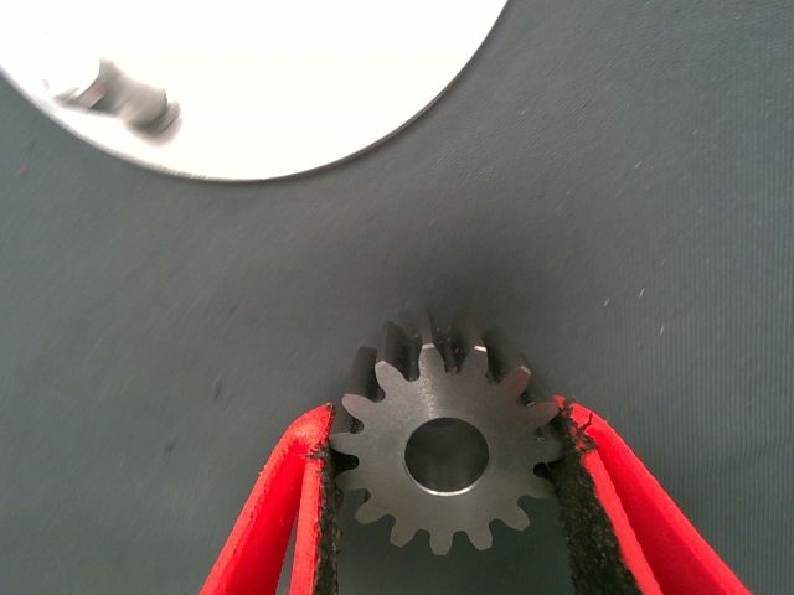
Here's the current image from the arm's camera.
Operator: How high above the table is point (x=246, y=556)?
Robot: Around 2.5 inches
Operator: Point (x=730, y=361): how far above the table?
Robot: Around 0.0 inches
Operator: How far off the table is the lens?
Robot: Around 4.7 inches
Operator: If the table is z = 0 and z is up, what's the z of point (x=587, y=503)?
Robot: Around 2.1 inches
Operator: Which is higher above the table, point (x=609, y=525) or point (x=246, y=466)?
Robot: Point (x=609, y=525)
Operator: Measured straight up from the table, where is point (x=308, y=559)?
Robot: Around 2.5 inches
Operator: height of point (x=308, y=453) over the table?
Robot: Around 1.9 inches
